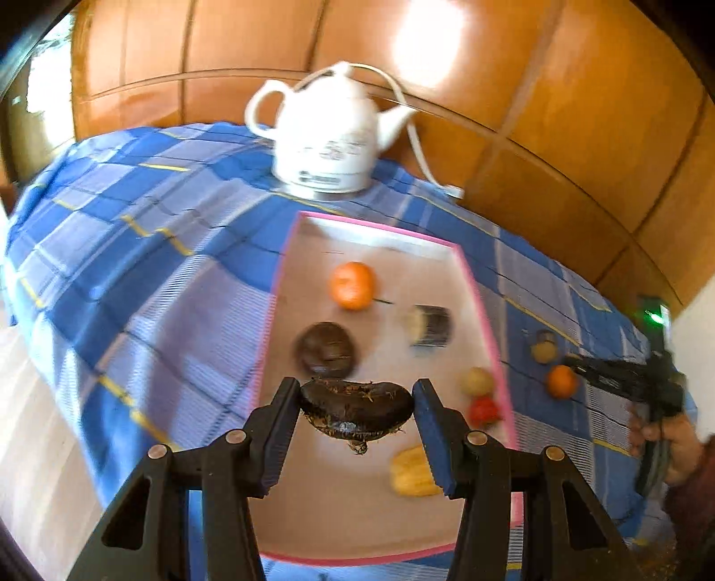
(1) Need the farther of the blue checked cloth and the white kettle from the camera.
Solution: the white kettle
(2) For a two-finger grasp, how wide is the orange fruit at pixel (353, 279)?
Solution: 0.038 metres
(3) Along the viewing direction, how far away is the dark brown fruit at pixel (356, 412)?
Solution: 0.097 metres
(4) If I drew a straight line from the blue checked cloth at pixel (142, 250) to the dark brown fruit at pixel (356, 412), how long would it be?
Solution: 0.265 metres
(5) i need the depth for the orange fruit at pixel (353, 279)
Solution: 0.221 metres
